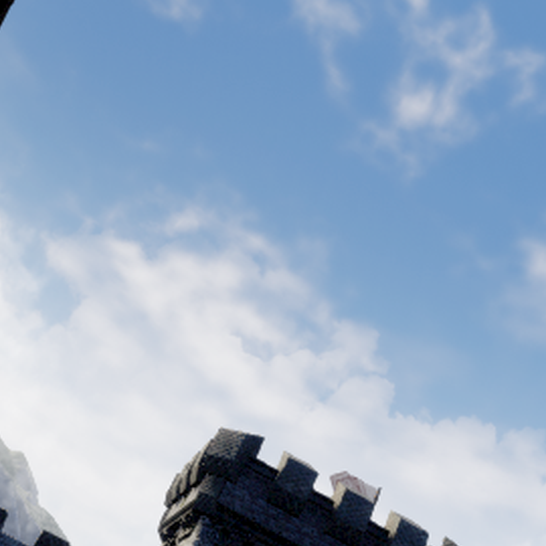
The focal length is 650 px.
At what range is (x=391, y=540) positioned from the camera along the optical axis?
24.0m

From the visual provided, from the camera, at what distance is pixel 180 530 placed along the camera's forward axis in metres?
26.9

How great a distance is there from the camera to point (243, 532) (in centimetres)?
2342

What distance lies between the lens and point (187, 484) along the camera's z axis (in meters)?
27.9

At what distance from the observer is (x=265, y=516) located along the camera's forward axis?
2352 cm

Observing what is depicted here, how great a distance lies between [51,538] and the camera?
27.7m
